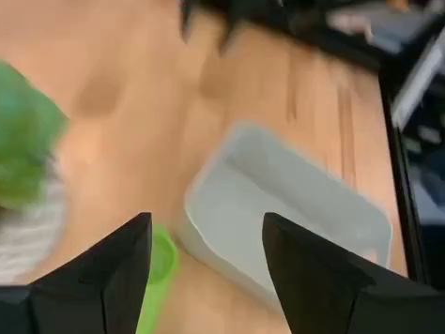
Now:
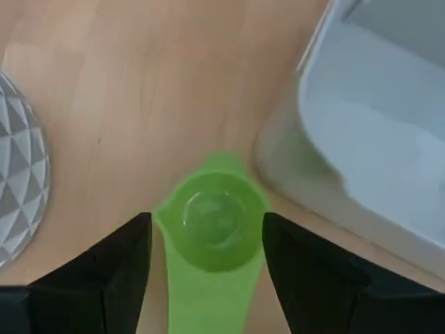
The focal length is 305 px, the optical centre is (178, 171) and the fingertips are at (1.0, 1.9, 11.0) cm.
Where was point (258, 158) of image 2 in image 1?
[175, 227]
